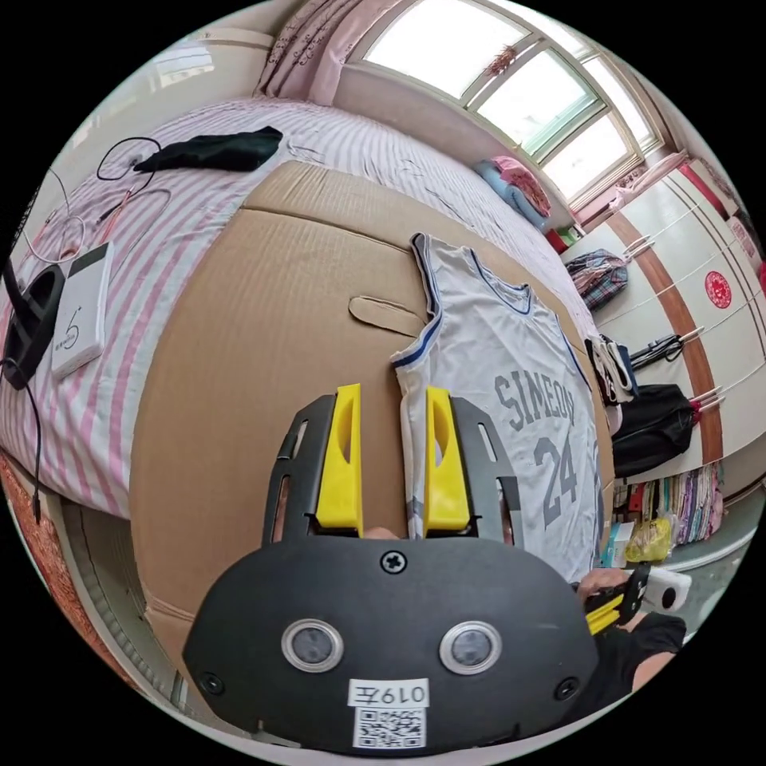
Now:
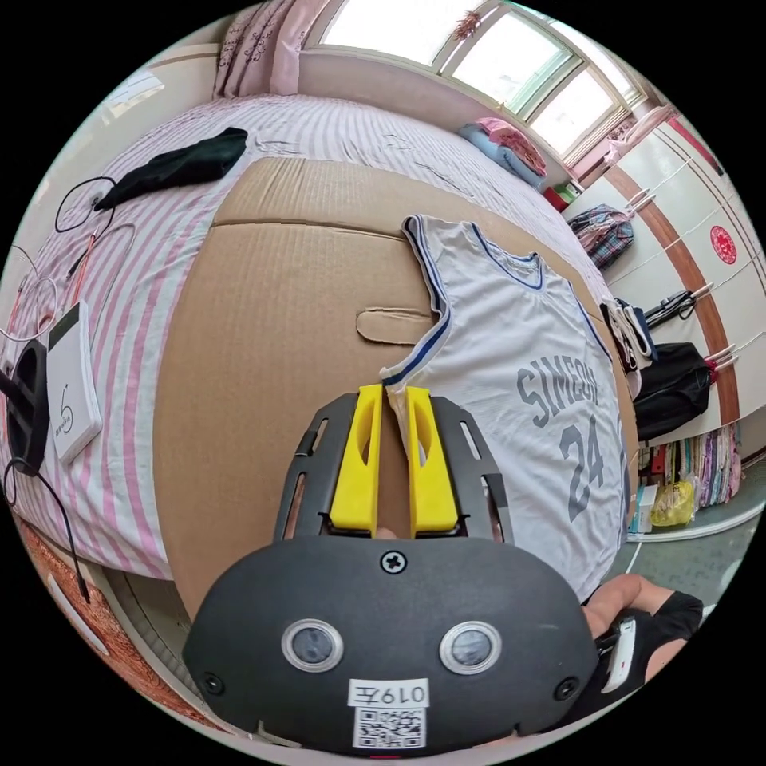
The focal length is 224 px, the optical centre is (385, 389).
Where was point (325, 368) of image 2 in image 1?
[318, 334]
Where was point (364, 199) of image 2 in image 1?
[375, 212]
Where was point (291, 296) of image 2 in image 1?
[299, 274]
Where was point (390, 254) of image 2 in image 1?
[390, 260]
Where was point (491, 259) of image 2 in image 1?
[483, 281]
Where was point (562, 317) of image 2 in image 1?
[544, 342]
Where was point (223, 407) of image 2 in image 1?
[219, 349]
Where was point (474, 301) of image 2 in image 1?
[464, 310]
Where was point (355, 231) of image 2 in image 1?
[363, 236]
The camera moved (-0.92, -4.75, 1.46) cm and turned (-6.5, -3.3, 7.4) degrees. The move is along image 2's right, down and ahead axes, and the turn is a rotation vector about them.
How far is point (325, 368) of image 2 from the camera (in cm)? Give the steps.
Match in image 1: (318, 334)
Lens distortion: small
Corrected for the turn = (318, 334) rotated by (6.5, 3.3, -7.4) degrees = (322, 316)
Shift in y = 316 - 368 = -52 px
Pixels from centre = 316 - 389 = -73 px
Depth = (focal length · move down - pixels from centre · move ahead) / shift = (224 · (-4.75) - (-73) · 1.46) / (-52) = (-1064 - (-106.58)) / (-52) = -957.42 / (-52) = 18.4 cm
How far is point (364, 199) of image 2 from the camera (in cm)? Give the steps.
Match in image 1: (375, 212)
Lens distortion: too large to triangulate
Estimated depth ≈ 26.7 cm
